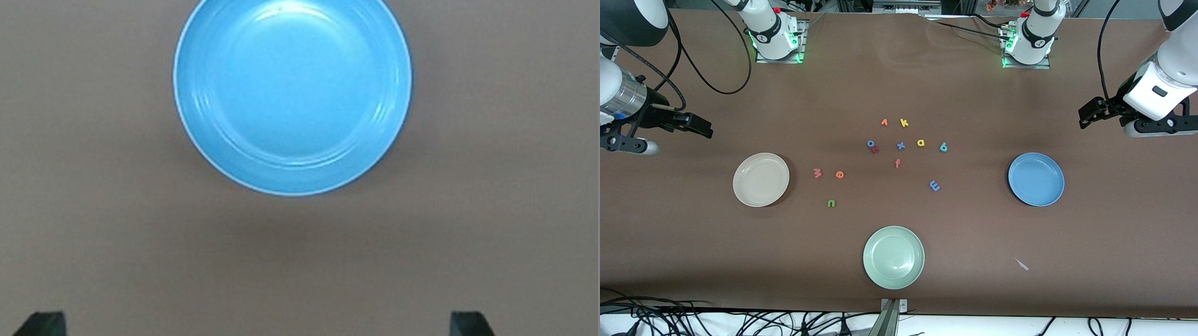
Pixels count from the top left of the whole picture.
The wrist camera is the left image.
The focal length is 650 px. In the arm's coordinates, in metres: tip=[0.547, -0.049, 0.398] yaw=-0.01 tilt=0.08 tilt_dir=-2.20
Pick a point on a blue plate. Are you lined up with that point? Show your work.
Blue plate: at (293, 80)
Spot straight below the gripper: (310, 81)
Offset right in the image ≈ -0.015 m
Offset up in the image ≈ 0.002 m
Image right, in the arm's axes = (cos(yaw), sin(yaw)) = (cos(-0.01), sin(-0.01)) = (1.000, -0.010)
Image up, in the arm's axes = (-sin(yaw), cos(yaw)) = (0.010, 1.000)
Move = offset right * image right + offset up * image up = -0.015 * (1.000, -0.010) + 0.002 * (0.010, 1.000) = (-0.015, 0.002) m
Goal = tip + move = (0.547, -0.049) + (-0.015, 0.002) = (0.532, -0.047) m
Distance to move = sqrt((-0.015)^2 + 0.002^2) = 0.015 m
Lined up (within 0.02 m)? 0.015 < 0.02, so yes
